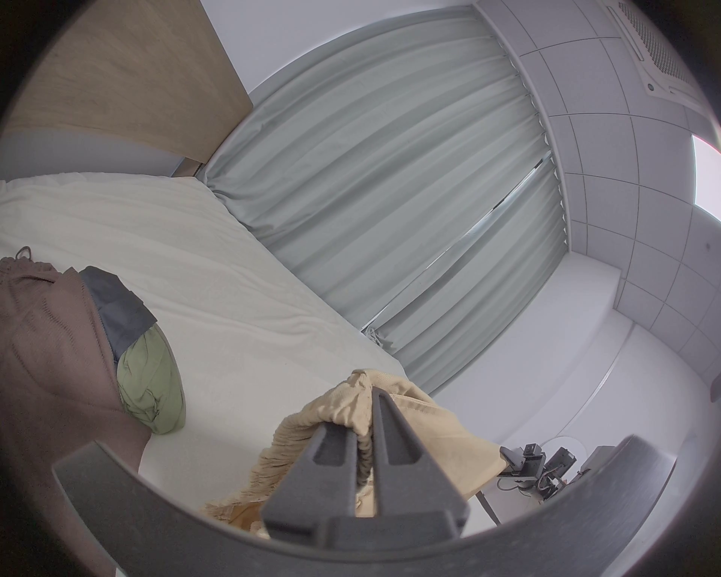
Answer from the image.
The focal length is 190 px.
Given 9 ft, is the surface at x=509, y=265 nearer the camera than that?
Yes
how far apart the surface at x=535, y=329 and the surface at x=436, y=340
Answer in feet. A rough figure will do. Use a full sentence.
The direct distance between the surface at x=535, y=329 and the surface at x=436, y=340 works out to 4 ft.
distance camera the surface at x=389, y=193
Answer in feet. A rough figure will do. Use a full sentence.
The camera sees the surface at x=389, y=193 at a depth of 3 ft.
What distance is the surface at x=535, y=329 from the camera at? Answer in feet. A rough figure will do. Use a full sentence.
Along the camera's viewing axis, the surface at x=535, y=329 is 6 ft out.
